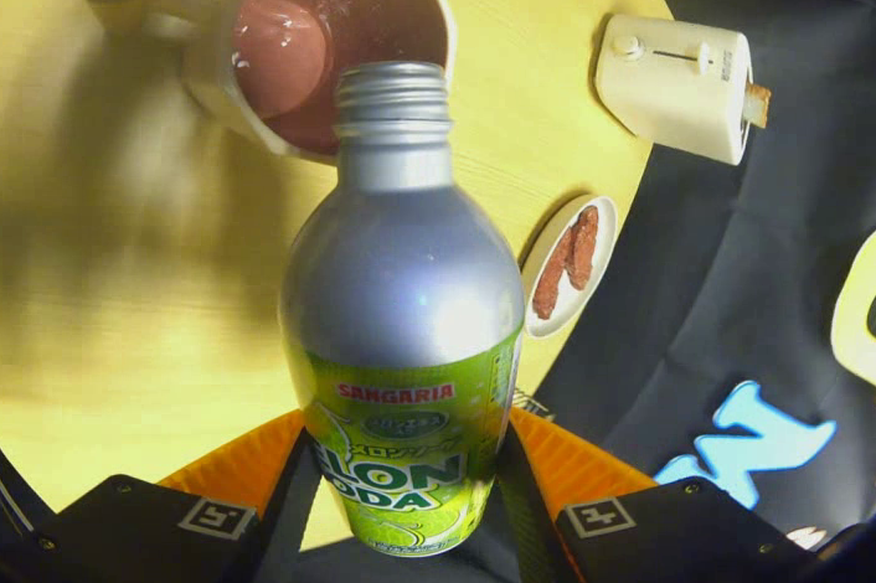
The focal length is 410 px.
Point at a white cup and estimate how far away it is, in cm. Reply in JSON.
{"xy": [319, 42], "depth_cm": 21.4}
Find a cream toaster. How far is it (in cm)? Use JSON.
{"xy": [675, 84], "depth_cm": 32.6}
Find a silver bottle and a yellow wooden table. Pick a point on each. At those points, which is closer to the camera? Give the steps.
Silver bottle: at (401, 285), depth ≈ 8.1 cm
Yellow wooden table: at (101, 225), depth ≈ 20.3 cm
Depths: 8.1 < 20.3
Answer: silver bottle
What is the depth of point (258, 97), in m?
0.213
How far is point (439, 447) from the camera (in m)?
0.093
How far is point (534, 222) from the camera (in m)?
0.434
